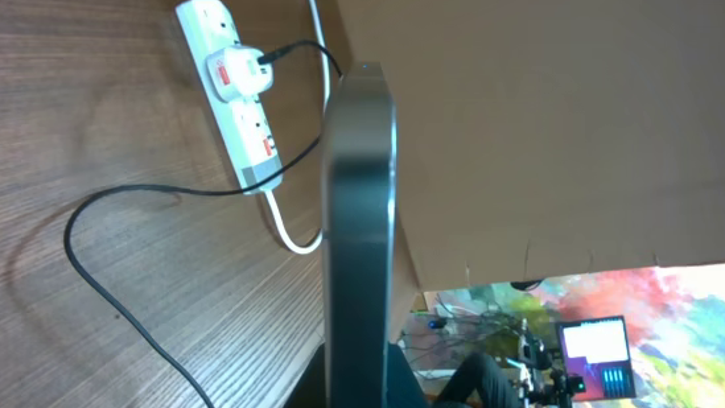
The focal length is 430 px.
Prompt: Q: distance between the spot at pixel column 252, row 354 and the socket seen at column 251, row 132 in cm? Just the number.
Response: 23.5

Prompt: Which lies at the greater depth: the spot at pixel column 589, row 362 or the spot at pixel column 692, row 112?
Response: spot at pixel column 589, row 362

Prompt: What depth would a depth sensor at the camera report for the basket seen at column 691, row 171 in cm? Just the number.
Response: Basket not found

